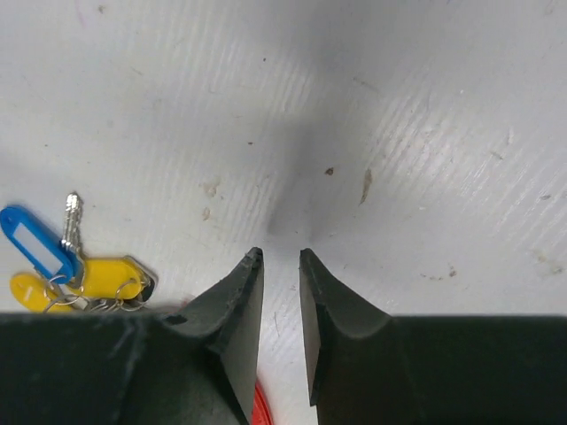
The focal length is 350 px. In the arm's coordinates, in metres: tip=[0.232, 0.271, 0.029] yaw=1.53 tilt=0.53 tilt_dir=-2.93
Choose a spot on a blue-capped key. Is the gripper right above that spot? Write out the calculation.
Blue-capped key: at (28, 234)
Spot straight below the gripper: (285, 243)
Gap right in the image ≈ -0.134 m
Gap up in the image ≈ -0.003 m
Image right, in the arm's axes = (cos(yaw), sin(yaw)) = (cos(1.53), sin(1.53)) = (0.041, 0.999)
Image up, in the arm's axes = (-sin(yaw), cos(yaw)) = (-0.999, 0.041)
Move = gap right * image right + gap up * image up = -0.134 * (0.041, 0.999) + (-0.003) * (-0.999, 0.041) = (-0.002, -0.134) m
New position = tip + move = (0.232, 0.271) + (-0.002, -0.134) = (0.230, 0.137) m
Length of the move = sqrt((-0.002)^2 + (-0.134)^2) = 0.134 m
Lined up (within 0.02 m)? 0.134 >= 0.02, so no
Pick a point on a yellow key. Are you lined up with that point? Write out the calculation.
Yellow key: at (107, 274)
Spot straight below the gripper: (285, 243)
Gap right in the image ≈ -0.093 m
Gap up in the image ≈ -0.024 m
Image right, in the arm's axes = (cos(yaw), sin(yaw)) = (cos(1.53), sin(1.53)) = (0.041, 0.999)
Image up, in the arm's axes = (-sin(yaw), cos(yaw)) = (-0.999, 0.041)
Move = gap right * image right + gap up * image up = -0.093 * (0.041, 0.999) + (-0.024) * (-0.999, 0.041) = (0.020, -0.094) m
New position = tip + move = (0.232, 0.271) + (0.020, -0.094) = (0.252, 0.177) m
Length of the move = sqrt(0.020^2 + (-0.094)^2) = 0.096 m
Lined up (within 0.02 m)? 0.096 >= 0.02, so no
